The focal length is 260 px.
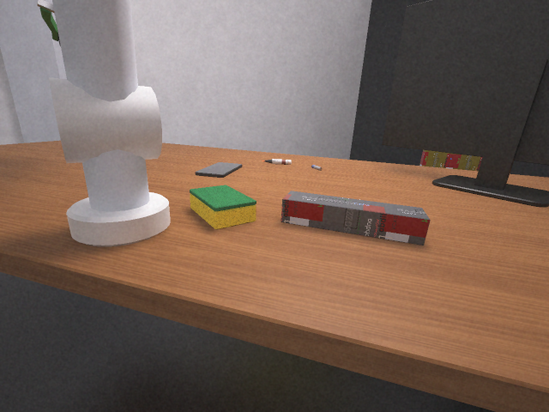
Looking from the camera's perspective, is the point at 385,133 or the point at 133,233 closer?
the point at 133,233

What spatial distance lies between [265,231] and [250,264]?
0.09 meters

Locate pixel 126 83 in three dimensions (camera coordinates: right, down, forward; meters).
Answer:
(-0.154, -0.128, 0.276)

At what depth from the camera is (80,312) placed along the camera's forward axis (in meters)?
1.20

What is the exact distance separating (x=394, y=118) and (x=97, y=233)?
0.80m

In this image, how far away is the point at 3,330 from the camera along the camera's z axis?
1.08 m

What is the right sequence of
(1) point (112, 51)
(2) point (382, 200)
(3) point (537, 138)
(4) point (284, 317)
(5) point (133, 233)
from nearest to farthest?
(4) point (284, 317)
(1) point (112, 51)
(5) point (133, 233)
(2) point (382, 200)
(3) point (537, 138)

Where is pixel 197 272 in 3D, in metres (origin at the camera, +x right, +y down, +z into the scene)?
(-0.075, 0.065, 0.259)

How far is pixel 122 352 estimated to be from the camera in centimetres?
101.4

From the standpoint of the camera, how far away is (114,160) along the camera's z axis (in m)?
0.29

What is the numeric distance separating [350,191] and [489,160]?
349mm

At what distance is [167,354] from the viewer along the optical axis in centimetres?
101.3

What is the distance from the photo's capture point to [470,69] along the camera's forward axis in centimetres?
63.6

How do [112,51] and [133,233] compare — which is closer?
[112,51]

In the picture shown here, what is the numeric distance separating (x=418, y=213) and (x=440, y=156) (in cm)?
199.2

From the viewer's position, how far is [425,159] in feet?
6.64

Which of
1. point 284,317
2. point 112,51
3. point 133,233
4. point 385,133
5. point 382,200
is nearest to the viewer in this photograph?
point 284,317

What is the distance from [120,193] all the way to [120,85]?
0.12 m

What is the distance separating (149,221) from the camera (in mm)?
312

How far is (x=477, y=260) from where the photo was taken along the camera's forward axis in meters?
0.31

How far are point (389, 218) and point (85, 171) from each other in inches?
14.42

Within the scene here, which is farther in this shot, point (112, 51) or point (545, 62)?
point (545, 62)

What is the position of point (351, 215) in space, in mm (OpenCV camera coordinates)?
(103, 13, 356)
